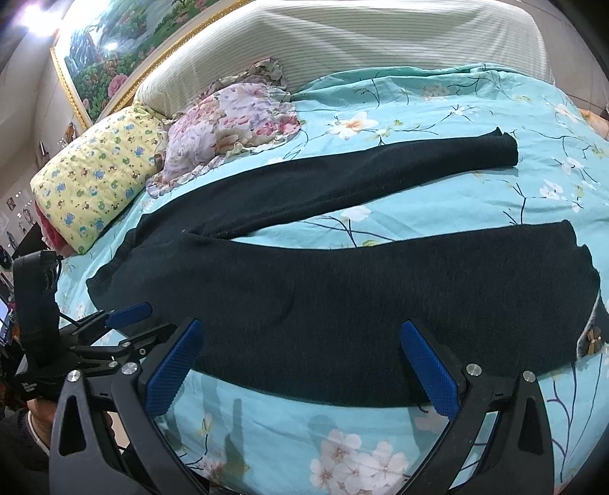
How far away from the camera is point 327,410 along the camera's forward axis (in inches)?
4.64

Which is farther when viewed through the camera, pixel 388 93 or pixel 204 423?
pixel 388 93

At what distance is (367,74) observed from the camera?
444 millimetres

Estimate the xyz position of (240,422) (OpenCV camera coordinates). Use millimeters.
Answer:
(-45, 124, 131)

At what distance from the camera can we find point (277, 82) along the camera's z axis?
1.670 ft

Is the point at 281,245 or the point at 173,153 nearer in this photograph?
the point at 281,245

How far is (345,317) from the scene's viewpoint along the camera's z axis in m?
0.154

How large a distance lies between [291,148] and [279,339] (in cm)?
37.4

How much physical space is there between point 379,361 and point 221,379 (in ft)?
0.407

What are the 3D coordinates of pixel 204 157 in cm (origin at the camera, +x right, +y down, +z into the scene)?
(-25.0, -24.1, 53.2)

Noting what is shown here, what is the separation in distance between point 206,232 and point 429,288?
27.4 cm

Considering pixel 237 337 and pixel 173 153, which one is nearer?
pixel 237 337

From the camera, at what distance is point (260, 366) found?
15.6cm

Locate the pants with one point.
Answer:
(342, 297)

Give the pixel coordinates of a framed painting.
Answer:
(126, 41)

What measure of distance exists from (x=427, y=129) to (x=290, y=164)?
226mm

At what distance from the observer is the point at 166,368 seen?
0.228ft

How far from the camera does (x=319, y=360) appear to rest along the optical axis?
0.466ft

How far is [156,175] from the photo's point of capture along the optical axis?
23.36 inches
